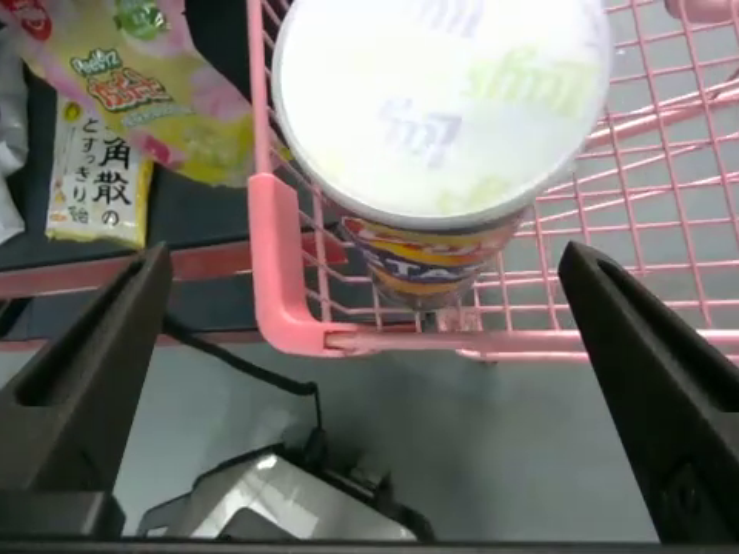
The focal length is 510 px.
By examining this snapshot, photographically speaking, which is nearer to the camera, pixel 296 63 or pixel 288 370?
pixel 296 63

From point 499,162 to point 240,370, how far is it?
90.4cm

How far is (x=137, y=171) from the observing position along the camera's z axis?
489mm

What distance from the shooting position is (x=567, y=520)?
0.805 metres

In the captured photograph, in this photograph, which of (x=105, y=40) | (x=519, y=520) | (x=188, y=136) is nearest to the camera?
(x=105, y=40)

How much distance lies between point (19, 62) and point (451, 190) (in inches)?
27.12

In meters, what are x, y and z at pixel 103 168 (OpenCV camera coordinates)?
(-0.271, -0.110, 0.495)

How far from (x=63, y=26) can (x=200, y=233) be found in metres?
0.202

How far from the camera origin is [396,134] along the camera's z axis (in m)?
0.111

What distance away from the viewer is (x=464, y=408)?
0.853 m

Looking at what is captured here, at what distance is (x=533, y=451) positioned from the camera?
82.4cm

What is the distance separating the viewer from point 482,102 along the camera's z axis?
110mm

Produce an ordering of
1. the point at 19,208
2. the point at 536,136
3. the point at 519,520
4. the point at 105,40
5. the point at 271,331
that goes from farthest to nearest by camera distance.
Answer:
the point at 519,520, the point at 19,208, the point at 105,40, the point at 271,331, the point at 536,136

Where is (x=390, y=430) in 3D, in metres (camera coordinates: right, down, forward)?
(0.033, 0.266, 0.883)

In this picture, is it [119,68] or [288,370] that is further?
[288,370]

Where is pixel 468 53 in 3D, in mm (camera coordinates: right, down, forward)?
(21, -48, 112)

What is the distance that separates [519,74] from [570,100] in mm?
12

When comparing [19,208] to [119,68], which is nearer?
[119,68]

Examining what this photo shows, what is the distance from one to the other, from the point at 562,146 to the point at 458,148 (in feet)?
0.068

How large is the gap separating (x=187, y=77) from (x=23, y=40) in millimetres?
139

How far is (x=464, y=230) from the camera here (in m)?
0.115

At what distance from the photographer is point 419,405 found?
872 mm

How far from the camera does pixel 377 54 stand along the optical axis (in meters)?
0.114
